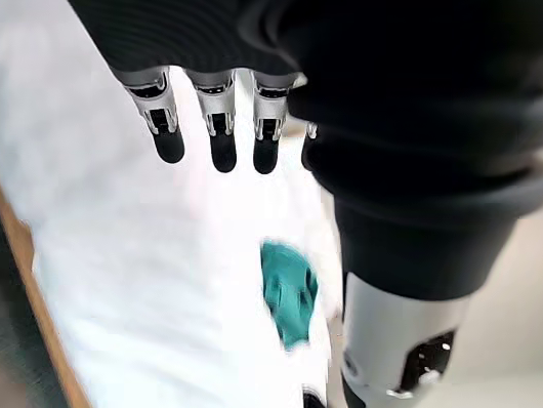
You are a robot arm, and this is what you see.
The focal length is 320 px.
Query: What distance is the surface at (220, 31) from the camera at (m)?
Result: Looks like 0.08 m.
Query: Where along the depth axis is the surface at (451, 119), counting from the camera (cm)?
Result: 6 cm from the camera.
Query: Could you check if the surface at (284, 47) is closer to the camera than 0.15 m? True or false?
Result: true
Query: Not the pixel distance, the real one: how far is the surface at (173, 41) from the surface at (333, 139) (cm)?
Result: Around 5 cm.
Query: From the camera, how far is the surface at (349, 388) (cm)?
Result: Somewhere near 10 cm.
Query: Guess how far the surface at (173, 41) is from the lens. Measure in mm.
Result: I'd estimate 83 mm.
